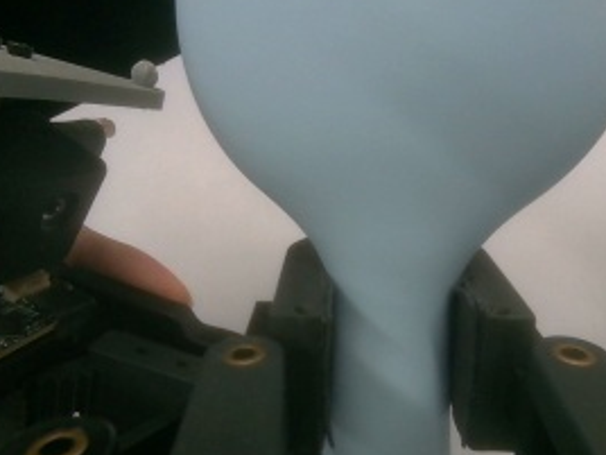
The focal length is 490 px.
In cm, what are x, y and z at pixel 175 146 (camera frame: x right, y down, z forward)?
(-8.4, -5.4, 33.5)

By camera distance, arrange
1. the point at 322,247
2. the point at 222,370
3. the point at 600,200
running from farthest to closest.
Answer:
the point at 600,200 → the point at 322,247 → the point at 222,370

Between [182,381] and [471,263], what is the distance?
0.231ft

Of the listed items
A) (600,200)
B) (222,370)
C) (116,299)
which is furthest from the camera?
(600,200)

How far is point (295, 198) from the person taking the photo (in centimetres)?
8.5

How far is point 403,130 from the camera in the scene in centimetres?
7.4

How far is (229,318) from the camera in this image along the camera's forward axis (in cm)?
23.5

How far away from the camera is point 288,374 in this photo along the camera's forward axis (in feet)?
0.245

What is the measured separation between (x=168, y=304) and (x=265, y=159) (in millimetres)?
72

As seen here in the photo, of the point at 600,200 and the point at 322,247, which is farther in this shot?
the point at 600,200

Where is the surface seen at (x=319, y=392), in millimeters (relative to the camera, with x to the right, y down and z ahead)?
(3, 25, 74)

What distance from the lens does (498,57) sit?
69 mm

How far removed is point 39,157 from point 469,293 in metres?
0.094

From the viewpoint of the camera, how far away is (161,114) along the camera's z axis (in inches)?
14.37

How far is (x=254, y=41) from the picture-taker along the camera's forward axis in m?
0.073

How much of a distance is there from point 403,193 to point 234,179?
231mm

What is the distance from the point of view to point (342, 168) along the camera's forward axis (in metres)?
0.078

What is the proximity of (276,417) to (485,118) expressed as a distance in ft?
0.169

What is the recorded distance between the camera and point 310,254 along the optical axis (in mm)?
96

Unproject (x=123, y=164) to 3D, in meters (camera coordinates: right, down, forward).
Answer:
(-0.118, -0.041, 0.334)

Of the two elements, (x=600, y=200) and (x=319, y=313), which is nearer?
(x=319, y=313)

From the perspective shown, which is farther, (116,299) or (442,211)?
(116,299)

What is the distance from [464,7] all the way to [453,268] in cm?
4.1
